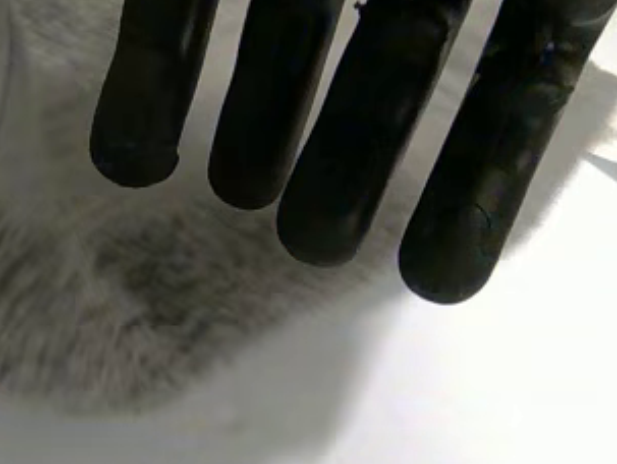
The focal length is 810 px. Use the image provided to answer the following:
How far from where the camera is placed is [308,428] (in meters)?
0.155

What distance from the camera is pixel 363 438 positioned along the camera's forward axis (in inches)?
6.39

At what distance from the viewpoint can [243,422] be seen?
0.146 meters

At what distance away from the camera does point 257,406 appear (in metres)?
0.150

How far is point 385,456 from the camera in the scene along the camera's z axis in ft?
0.535

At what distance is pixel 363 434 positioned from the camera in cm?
16.3
